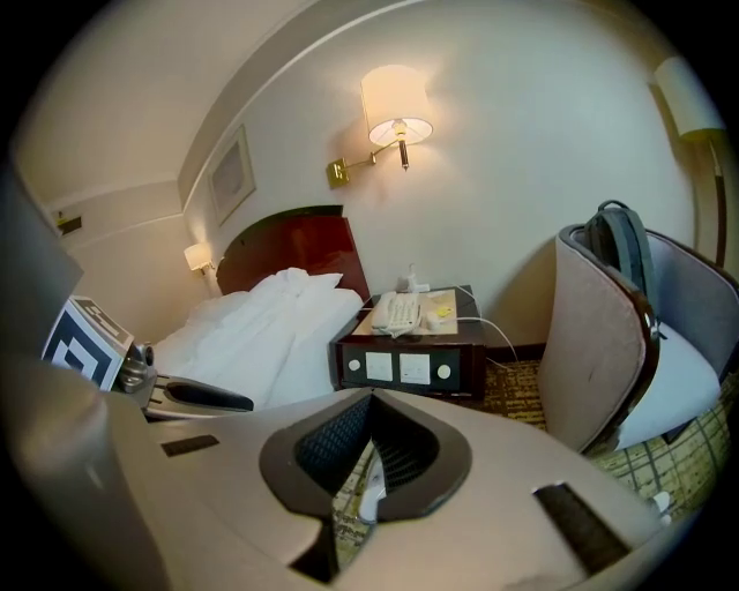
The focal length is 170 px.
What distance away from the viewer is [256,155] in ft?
2.91

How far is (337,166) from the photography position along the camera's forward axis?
0.75 metres

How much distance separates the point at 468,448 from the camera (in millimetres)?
46

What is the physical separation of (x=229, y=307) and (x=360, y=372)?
38.67 inches

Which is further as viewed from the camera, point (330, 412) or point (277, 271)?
point (277, 271)

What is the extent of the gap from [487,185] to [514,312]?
606 mm

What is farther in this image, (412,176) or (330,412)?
(412,176)

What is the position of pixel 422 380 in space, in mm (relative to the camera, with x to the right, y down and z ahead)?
(148, 229, 462)

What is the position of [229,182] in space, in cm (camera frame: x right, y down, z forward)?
(-120.9, -100.7, 108.5)

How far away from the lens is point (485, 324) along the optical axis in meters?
0.81

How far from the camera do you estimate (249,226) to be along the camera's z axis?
1157 mm

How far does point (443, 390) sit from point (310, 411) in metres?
0.48

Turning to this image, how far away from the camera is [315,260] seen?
3.354 ft

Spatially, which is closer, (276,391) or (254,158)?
(276,391)

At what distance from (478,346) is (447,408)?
15.71 inches

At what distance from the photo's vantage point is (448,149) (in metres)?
0.56

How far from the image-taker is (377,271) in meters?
0.93
